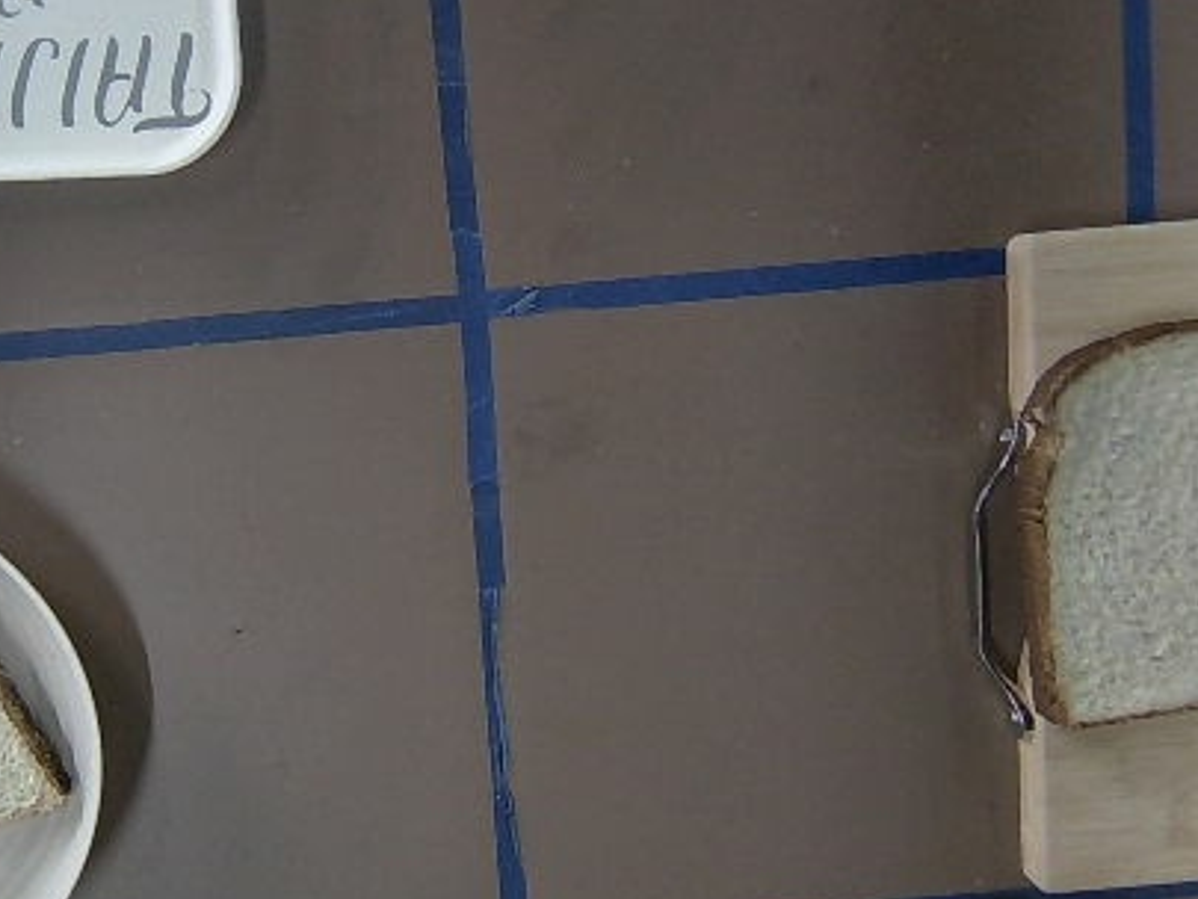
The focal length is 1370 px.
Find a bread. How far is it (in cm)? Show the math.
Position in the image: (1178, 468)
Opposite edges: (1154, 327), (1196, 704)
Size in the image = sqrt((1196 - 1154)^2 + (704 - 327)^2) = 379 px
Physical size ≈ 13.3 cm
Distance from the camera = focal length * physical size / size in the image = 1370 * 13.3 / 379 = 48.1 cm
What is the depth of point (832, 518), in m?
0.493
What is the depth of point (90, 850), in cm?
50.4
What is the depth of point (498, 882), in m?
0.508
